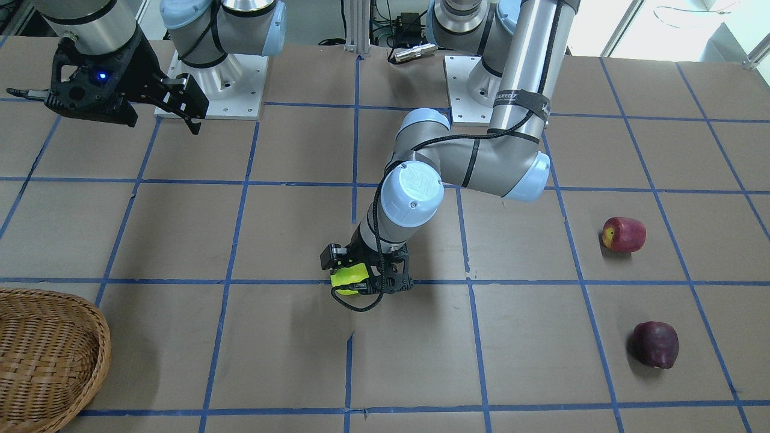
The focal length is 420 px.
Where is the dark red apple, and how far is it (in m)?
(657, 343), 0.750 m
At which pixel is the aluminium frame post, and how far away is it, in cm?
(357, 12), 109.0 cm
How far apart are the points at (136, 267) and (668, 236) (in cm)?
114.1
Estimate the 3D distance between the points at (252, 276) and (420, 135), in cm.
47.5
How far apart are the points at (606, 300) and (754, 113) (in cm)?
77.6
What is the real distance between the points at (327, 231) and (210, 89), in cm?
48.7
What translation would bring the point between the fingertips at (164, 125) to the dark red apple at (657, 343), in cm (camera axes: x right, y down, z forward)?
80.8, 35.8, 14.0
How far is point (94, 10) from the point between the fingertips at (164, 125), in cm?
22.3
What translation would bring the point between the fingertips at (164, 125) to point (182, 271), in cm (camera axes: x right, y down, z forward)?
-8.8, 24.1, 23.5
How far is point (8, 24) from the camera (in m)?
2.149
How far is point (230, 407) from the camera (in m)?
0.727
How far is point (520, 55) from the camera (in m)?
0.573
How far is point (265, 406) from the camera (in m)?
0.732
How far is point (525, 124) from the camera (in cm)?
57.3
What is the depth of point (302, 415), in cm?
72.6
